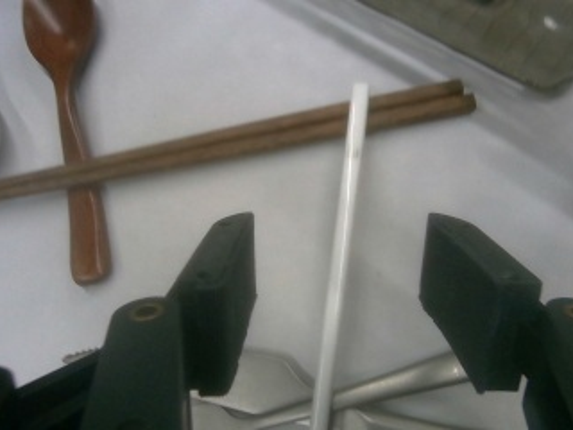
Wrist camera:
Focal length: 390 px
**Question:** Quick one: depth of point <187, 224>?
**Answer:** 0.174 meters from the camera.

**Question:** How far is the white chopstick at <342, 242> from me, looking through this camera?
**Answer:** Close to 0.156 meters.

**Question:** What distance separates point <85, 339> from the camera?
**Answer:** It's roughly 0.170 meters from the lens.

**Question:** If I drew a straight line from point <194, 180> to the white chopstick at <342, 242>, how long would it be?
**Answer:** Roughly 0.074 meters.

**Question:** Depth of point <92, 273> from the viewer?
**Answer:** Maybe 0.169 meters.

